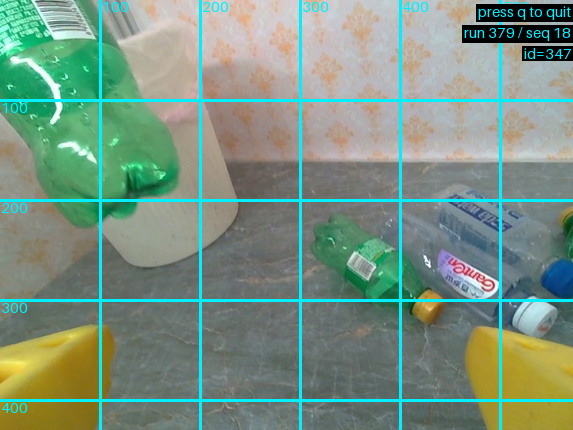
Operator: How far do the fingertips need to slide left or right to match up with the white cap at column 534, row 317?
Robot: Right by 0.195 m
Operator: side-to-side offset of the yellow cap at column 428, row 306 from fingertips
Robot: Right by 0.127 m
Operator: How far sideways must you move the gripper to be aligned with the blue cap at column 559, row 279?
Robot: Right by 0.233 m
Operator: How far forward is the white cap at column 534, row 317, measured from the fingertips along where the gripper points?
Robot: Approximately 0.144 m
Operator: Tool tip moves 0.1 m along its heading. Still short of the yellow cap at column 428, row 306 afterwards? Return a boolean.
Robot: True
